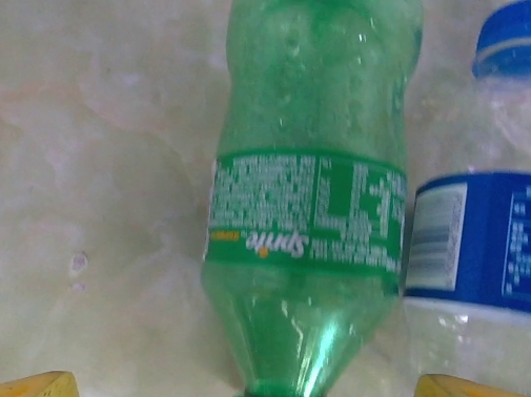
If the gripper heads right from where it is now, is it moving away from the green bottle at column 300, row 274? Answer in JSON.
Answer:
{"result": false}
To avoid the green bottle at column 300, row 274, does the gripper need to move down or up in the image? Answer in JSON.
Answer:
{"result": "down"}
